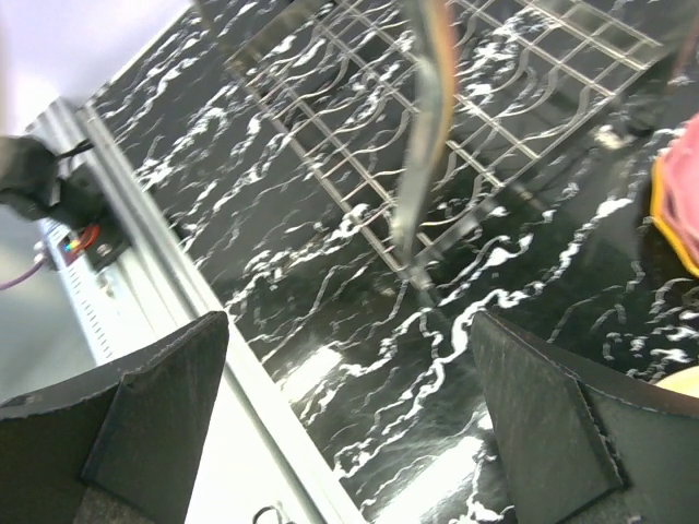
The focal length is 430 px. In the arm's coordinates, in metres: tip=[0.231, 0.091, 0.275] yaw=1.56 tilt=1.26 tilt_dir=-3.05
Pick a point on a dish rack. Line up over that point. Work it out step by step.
Dish rack: at (540, 71)
Spot straight below the gripper: (445, 390)
Offset right in the picture ~ 0.130 m
Offset up in the picture ~ 0.326 m
Picture right, in the arm's axes = (cos(yaw), sin(yaw)) = (cos(1.56), sin(1.56)) = (0.011, 1.000)
Picture up, in the arm's axes = (-sin(yaw), cos(yaw)) = (-1.000, 0.011)
Move = offset right * picture right + offset up * picture up = 0.130 * (0.011, 1.000) + 0.326 * (-1.000, 0.011) = (-0.325, 0.134) m
Goal = tip + move = (0.231, 0.091) + (-0.325, 0.134) = (-0.094, 0.225) m
Length of the move = sqrt((-0.325)**2 + 0.134**2) = 0.352 m
Lined up before moving (within 0.02 m)? 0.352 >= 0.02, so no
